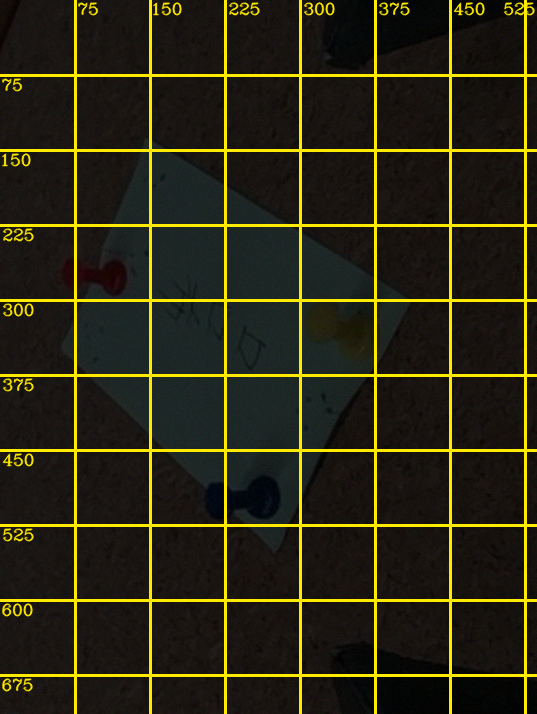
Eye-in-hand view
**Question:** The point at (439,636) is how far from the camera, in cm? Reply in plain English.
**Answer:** It's 12.8 centimeters away.

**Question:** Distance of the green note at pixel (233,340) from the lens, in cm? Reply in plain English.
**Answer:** The camera is 16.2 centimeters from the green note at pixel (233,340).

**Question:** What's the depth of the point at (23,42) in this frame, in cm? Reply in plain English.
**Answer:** Its depth is about 21.9 centimeters.

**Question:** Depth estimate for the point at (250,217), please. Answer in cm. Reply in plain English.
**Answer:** Estimated at 16.3 centimeters.

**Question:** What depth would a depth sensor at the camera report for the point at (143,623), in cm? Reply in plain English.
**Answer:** The camera is 17.1 centimeters from the point at (143,623).

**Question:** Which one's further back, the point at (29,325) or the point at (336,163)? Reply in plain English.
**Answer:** The point at (29,325) is the farther one.

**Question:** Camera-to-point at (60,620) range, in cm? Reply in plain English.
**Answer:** Somewhere near 18.8 centimeters.

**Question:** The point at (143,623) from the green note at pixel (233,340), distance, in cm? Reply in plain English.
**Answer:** 6.1 centimeters

